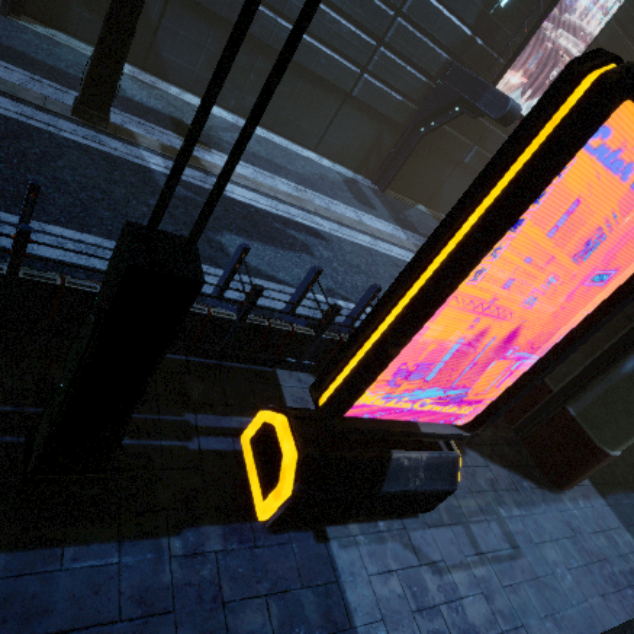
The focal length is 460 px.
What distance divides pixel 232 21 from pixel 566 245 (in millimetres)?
20636

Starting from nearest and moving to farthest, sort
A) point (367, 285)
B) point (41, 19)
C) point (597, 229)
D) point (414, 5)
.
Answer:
point (367, 285), point (41, 19), point (414, 5), point (597, 229)

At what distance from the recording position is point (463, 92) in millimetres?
14541

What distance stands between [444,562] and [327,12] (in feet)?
45.9

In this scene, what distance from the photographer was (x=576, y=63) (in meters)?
2.81

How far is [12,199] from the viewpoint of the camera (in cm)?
635

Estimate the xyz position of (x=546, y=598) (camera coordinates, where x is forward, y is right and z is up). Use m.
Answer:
(6.24, 3.04, -3.70)

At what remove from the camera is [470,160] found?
18.4 metres

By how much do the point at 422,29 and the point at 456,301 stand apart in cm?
886

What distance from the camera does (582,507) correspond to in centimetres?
842

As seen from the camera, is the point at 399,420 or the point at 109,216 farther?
the point at 109,216

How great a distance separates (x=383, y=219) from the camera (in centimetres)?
1486

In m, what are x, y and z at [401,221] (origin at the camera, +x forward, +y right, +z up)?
(15.82, 2.95, 3.36)

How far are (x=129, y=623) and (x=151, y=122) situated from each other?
10.1 meters

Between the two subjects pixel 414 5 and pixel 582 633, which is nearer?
pixel 582 633

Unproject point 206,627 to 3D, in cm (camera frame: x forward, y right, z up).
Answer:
(394, -88, -250)

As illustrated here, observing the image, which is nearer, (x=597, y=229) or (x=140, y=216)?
(x=140, y=216)

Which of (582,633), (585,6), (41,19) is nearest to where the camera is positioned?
(582,633)

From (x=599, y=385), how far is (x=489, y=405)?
144 inches

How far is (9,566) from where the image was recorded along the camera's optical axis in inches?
140

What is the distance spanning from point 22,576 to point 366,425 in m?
2.95

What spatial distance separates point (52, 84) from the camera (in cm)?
942

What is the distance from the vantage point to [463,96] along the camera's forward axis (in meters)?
14.4
